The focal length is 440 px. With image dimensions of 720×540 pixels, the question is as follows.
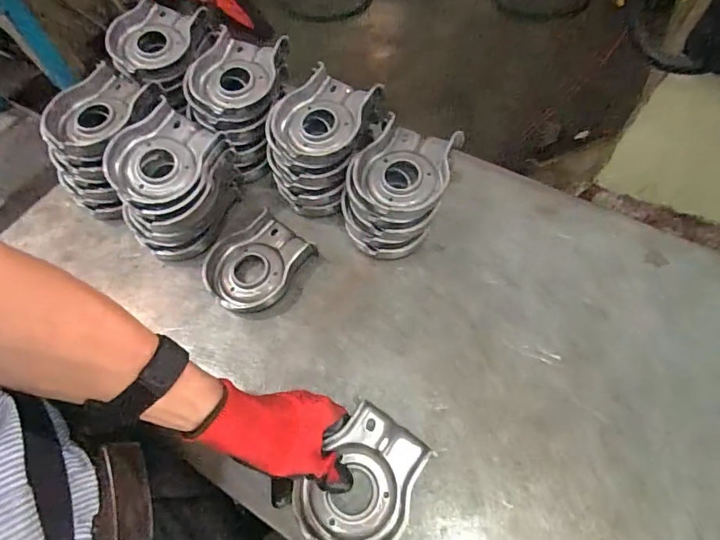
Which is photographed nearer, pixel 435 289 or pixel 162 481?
pixel 162 481

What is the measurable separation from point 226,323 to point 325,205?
0.186m

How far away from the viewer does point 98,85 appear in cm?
55.0

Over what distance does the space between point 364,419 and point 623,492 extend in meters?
0.241

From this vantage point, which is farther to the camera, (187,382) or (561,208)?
(561,208)

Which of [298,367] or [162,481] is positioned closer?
[162,481]

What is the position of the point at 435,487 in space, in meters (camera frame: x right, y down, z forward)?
(0.071, 0.205, 0.413)

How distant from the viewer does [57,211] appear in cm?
59.2

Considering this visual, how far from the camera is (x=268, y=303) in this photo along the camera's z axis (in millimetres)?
509

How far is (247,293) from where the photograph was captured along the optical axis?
20.31 inches

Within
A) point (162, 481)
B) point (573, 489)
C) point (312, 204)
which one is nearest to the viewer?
point (162, 481)

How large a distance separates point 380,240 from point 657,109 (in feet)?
1.076

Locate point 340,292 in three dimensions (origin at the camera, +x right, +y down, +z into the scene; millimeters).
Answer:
(-22, 26, 515)

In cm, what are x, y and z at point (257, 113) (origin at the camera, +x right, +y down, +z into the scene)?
(-12.3, -18.8, 52.6)

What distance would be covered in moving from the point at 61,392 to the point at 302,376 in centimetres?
23.1

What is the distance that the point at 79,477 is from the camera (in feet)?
0.939

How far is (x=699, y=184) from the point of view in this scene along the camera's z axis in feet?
1.733

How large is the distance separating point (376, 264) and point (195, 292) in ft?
0.726

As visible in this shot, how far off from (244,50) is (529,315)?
0.482 metres

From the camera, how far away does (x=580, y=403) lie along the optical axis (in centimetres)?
43.3

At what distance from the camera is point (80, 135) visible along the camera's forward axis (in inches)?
19.93

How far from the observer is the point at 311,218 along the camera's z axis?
0.573 metres

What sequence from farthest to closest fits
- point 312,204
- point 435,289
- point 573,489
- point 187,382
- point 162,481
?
point 312,204 → point 435,289 → point 573,489 → point 162,481 → point 187,382
